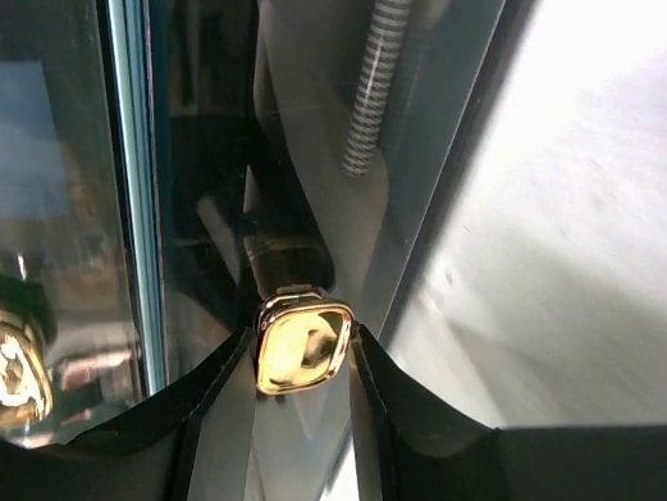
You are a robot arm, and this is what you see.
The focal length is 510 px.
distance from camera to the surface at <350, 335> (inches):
5.2
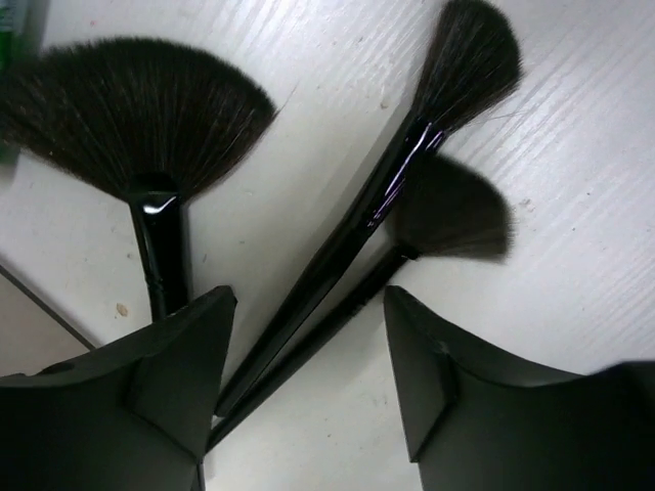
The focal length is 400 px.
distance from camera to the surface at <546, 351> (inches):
6.4
